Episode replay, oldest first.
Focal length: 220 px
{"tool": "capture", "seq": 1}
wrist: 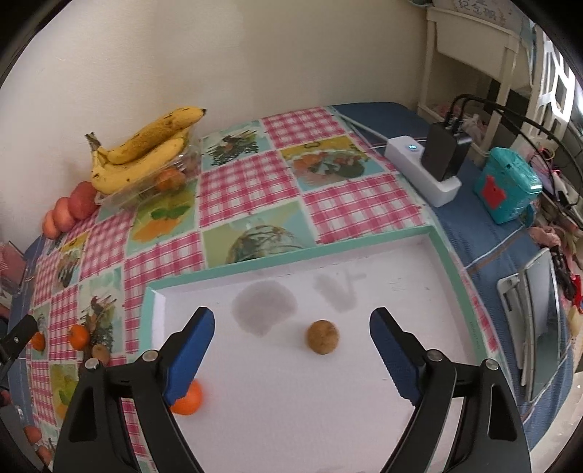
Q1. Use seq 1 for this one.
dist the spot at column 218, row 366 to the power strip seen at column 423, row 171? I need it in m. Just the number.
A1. 0.314

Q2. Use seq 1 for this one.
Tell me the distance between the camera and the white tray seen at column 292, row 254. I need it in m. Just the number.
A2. 0.194

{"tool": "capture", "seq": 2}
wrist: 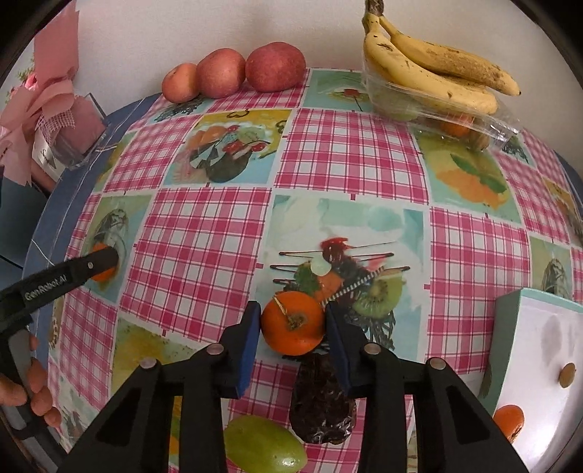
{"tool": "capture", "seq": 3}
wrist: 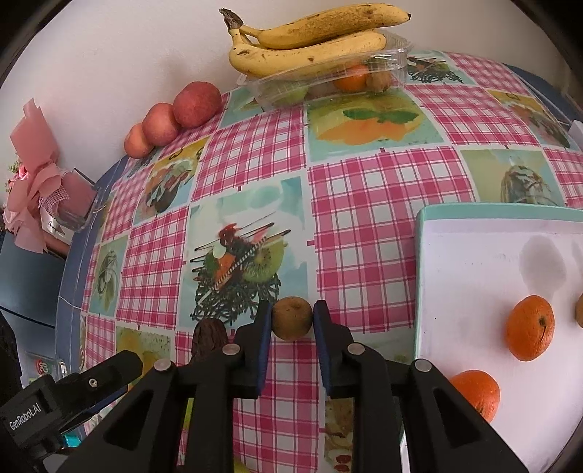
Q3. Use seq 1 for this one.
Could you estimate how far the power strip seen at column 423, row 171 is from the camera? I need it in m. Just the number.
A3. 0.233

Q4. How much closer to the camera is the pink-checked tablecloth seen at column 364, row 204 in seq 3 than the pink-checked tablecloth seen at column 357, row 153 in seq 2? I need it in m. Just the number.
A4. 0.030

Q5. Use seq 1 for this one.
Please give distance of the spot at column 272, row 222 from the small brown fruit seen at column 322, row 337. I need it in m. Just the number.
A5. 0.134

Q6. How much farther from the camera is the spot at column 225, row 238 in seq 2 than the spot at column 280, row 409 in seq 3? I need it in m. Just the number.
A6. 0.048

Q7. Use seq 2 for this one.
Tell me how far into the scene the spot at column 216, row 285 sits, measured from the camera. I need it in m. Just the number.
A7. 0.153

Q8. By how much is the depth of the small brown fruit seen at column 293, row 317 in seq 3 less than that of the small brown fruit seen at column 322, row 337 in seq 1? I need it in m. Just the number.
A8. 0.038

